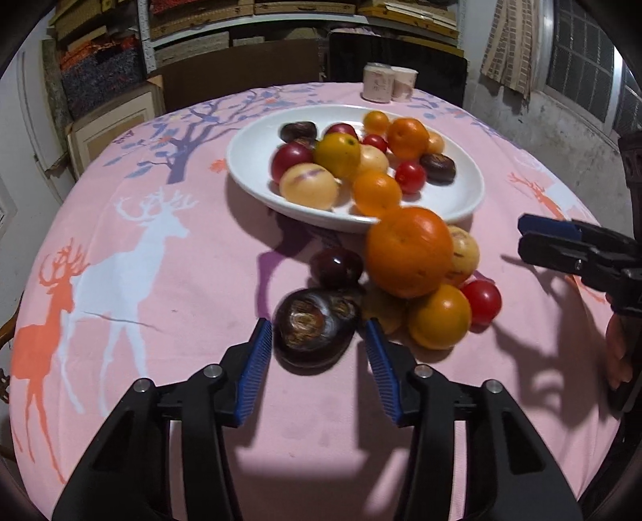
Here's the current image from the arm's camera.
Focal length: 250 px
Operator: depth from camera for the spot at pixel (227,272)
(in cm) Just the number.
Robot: 16.3
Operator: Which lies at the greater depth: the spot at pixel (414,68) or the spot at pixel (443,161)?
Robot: spot at pixel (414,68)
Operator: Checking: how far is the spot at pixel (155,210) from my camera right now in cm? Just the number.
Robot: 20.5
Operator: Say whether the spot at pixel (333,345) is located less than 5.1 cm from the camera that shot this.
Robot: no
